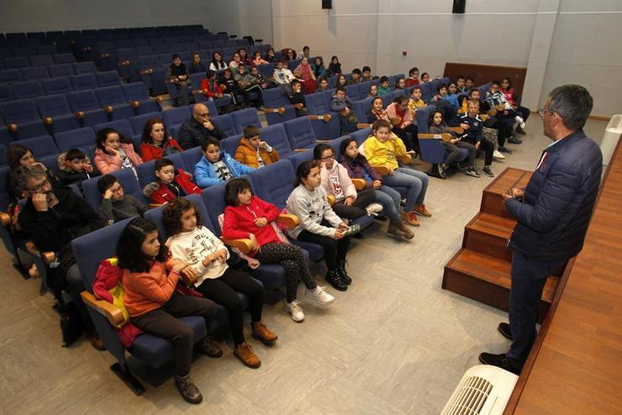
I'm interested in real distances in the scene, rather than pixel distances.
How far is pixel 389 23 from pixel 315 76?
96.9 inches

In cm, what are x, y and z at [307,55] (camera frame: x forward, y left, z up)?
(891, 8, 333)

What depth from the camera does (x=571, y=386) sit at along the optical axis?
167 centimetres

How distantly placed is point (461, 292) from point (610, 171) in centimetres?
226

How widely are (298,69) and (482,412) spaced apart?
7.13 meters

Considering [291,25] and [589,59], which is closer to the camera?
[589,59]

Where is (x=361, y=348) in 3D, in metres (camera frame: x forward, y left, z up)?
(2.44, -0.30, -0.85)

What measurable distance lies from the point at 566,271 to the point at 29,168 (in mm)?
3421

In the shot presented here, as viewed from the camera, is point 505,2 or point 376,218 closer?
point 376,218

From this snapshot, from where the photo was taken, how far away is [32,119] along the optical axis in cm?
483

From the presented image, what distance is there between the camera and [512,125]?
603 centimetres

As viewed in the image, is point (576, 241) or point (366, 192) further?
point (366, 192)

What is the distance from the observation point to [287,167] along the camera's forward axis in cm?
328

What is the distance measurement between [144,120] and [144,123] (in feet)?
0.12

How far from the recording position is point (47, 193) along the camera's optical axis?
257cm

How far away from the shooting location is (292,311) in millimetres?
2662

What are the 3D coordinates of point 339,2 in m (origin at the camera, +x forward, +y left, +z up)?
(10.20, -0.73, 5.15)

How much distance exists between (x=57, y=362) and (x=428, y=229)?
3039mm

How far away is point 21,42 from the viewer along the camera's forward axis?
804 cm

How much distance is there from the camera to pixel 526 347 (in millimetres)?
2127

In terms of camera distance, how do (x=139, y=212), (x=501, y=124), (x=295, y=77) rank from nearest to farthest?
1. (x=139, y=212)
2. (x=501, y=124)
3. (x=295, y=77)

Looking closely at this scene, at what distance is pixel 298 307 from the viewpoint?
2674mm

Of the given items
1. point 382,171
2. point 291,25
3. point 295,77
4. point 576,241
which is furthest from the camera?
point 291,25
